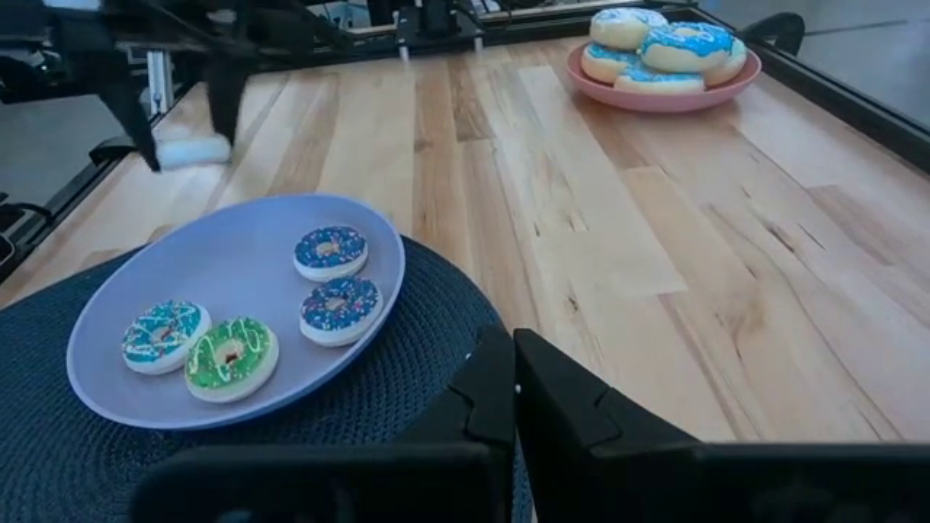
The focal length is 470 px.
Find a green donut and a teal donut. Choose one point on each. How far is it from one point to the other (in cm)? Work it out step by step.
Green donut: at (230, 356), depth ≈ 25.3 cm
Teal donut: at (164, 333), depth ≈ 26.9 cm
Difference across the image ≈ 4.7 cm
Depth difference = 26.9 − 25.3 = 1.6 cm
Total distance = √(difference across the image² + depth difference²) = √(4.7² + 1.6²) = 5.0 cm
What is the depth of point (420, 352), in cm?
26.8
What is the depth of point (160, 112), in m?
0.592
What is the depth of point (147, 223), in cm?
40.4
